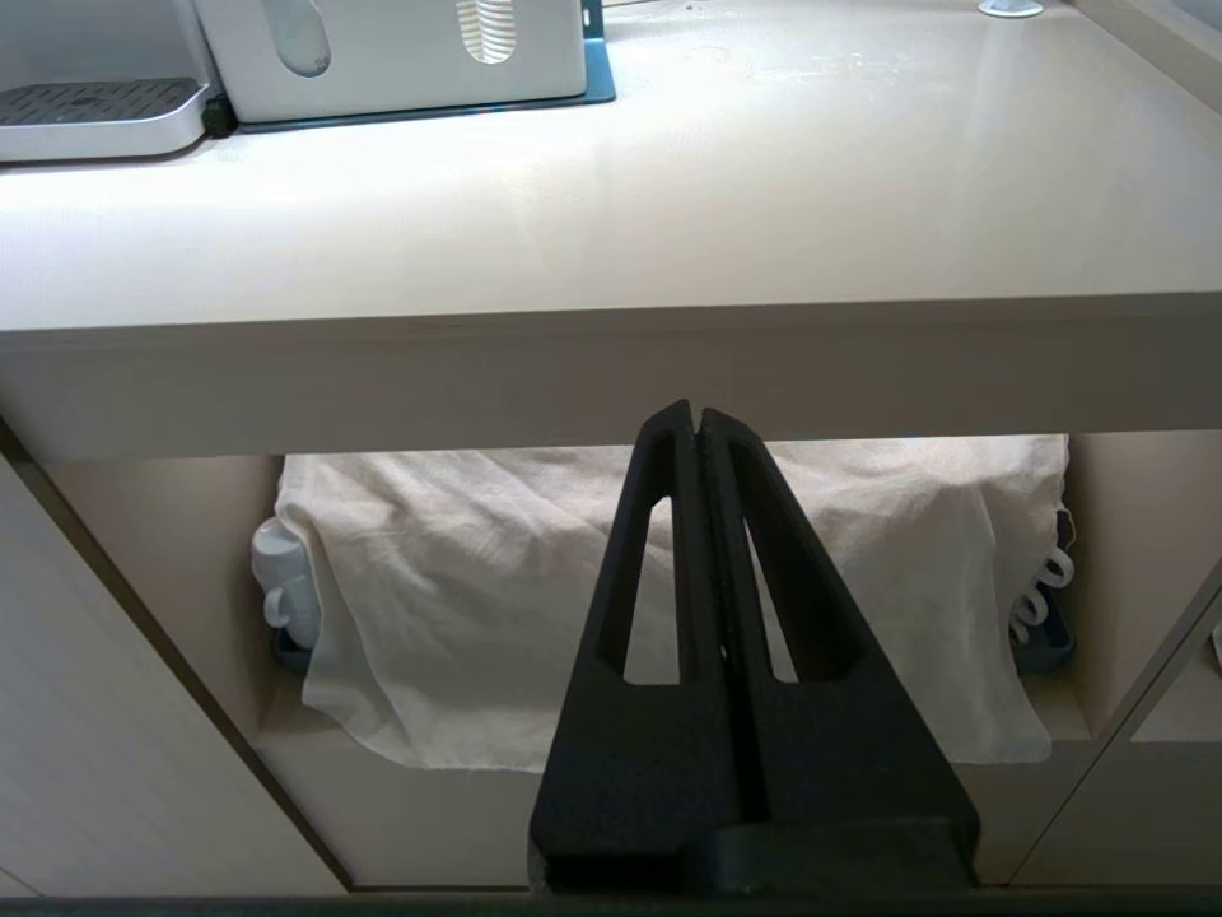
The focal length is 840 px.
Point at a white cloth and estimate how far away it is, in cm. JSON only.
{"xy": [456, 536], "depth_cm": 77.8}
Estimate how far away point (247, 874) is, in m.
1.023
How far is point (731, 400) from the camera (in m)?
0.476
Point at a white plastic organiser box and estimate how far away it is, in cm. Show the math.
Location: (321, 59)
Edge pixels: (217, 61), (584, 61)
Size in the image = 584 - 217 = 367 px
True size ≈ 27.6 cm
Depth = focal length · true size / size in the image = 840 · 27.6 / 367 = 63.2 cm
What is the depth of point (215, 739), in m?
0.773
